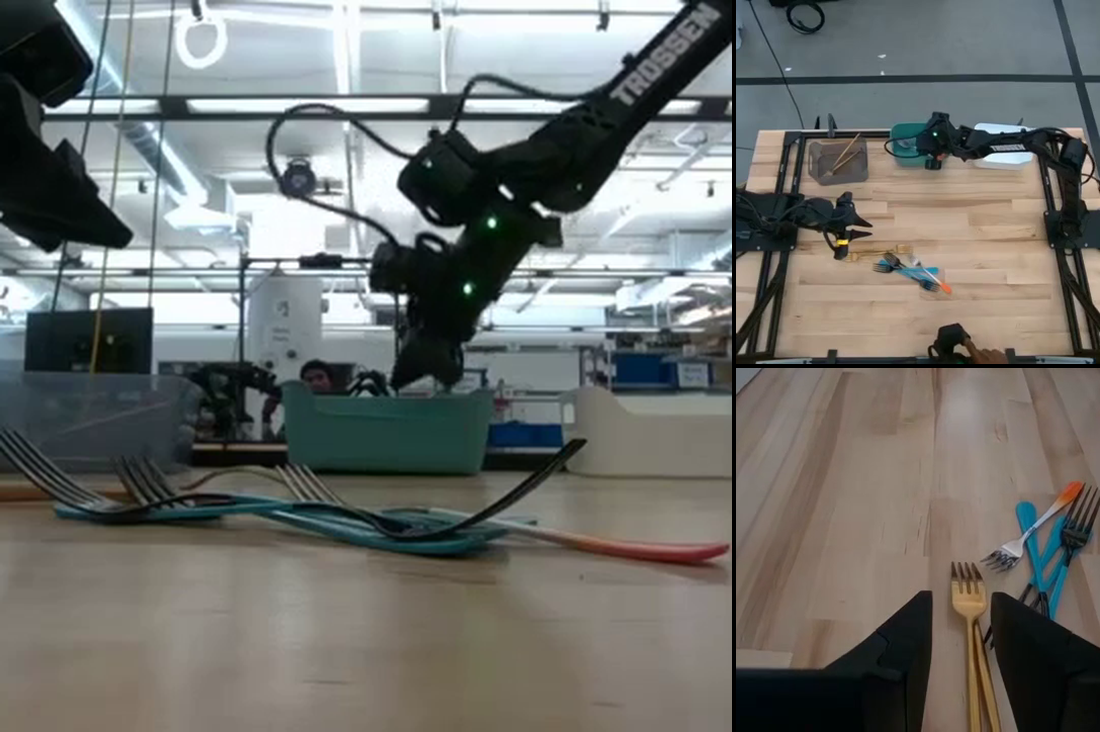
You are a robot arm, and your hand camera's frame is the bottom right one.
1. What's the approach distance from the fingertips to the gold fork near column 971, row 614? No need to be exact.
Measured along the approach axis, the fingertips are short of the gold fork near column 971, row 614 by 12 cm.
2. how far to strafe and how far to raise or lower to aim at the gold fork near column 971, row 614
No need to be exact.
For a straight-on approach to the gold fork near column 971, row 614, shift the end effector 2 cm right and 7 cm down.
